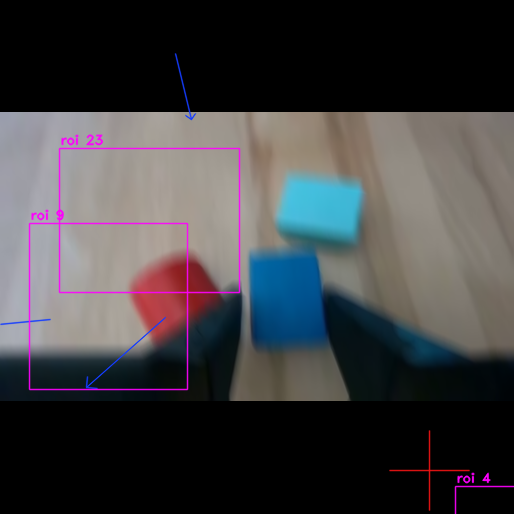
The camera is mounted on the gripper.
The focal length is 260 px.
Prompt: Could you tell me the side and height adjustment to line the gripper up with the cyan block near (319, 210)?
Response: The in-plane displacement between the gripper axis and the cyan block near (319, 210) amounts to 1.7 cm right and 3.6 cm up.

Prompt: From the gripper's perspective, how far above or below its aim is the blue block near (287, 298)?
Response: Relative to where the jaws point in the wrist view, the blue block near (287, 298) is 0.4 cm up.

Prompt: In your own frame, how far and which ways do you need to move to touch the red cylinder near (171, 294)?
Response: The TCP reaches the red cylinder near (171, 294) after a tool-frame translation of 4.7 cm left, 0.3 cm up and 0.3 cm forward.

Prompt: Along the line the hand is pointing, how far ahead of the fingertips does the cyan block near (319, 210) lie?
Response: The gripper's remaining advance to be level with the cyan block near (319, 210) is 2.3 cm.

